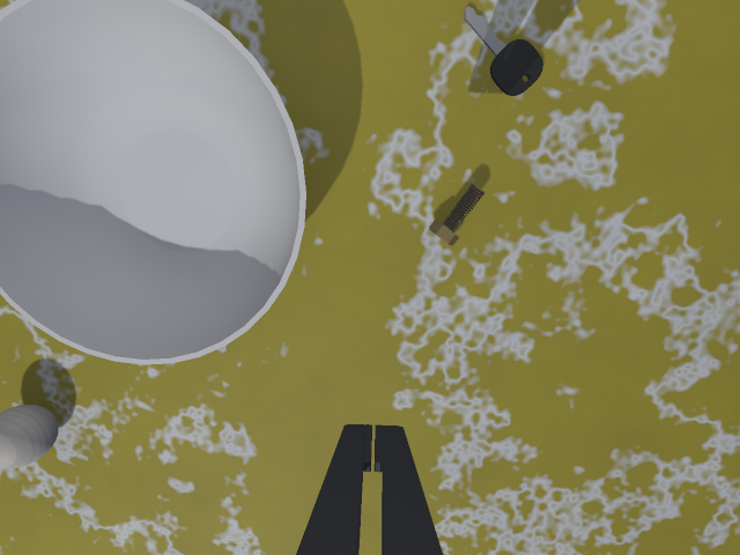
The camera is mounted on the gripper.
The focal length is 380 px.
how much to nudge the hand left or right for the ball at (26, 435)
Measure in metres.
0.225 metres left
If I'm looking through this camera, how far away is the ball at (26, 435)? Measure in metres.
0.245 metres
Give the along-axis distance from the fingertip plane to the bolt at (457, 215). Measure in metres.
0.120 metres
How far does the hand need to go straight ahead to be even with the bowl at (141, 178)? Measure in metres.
0.134 metres
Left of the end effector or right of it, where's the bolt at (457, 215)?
right
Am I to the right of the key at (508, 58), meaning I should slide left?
nope
